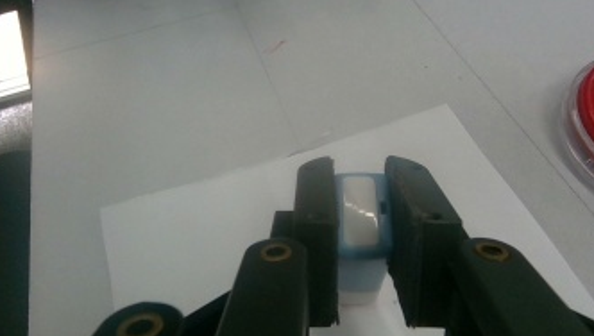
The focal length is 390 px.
The depth of the stamp @ column 358, row 224 is 3.1 inches.
The camera sees the spot at column 208, row 276 at a depth of 5.5 inches.
The distance from the camera to the spot at column 356, row 65 is 7.4 inches.
The depth of the spot at column 349, row 34 is 7.9 inches.
From where the picture was taken, the spot at column 265, row 168 is about 6.3 inches away.
Measured from the camera, the spot at column 449, row 177 is 6.0 inches away.
Measured in 3D, the distance from the stamp @ column 358, row 224 to the spot at column 328, row 143 is 3.4 inches.
The Euclidean distance from the spot at column 356, row 65 to the spot at column 208, row 276 measures 4.6 inches.
